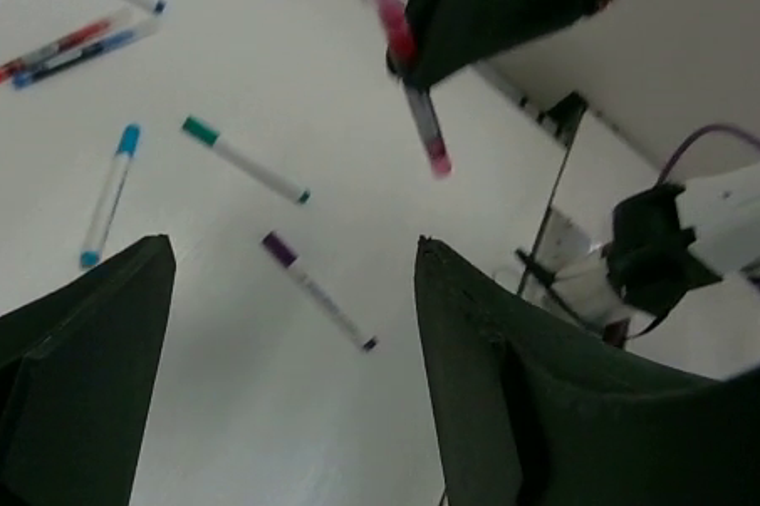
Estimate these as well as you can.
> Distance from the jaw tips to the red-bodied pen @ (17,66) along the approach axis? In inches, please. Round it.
12
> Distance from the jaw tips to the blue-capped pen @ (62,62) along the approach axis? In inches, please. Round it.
13
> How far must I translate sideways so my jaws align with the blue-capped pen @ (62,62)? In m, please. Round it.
left by 0.19
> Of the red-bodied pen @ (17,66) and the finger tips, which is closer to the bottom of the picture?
the finger tips
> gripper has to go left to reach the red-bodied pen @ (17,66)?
yes
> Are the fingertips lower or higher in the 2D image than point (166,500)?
higher
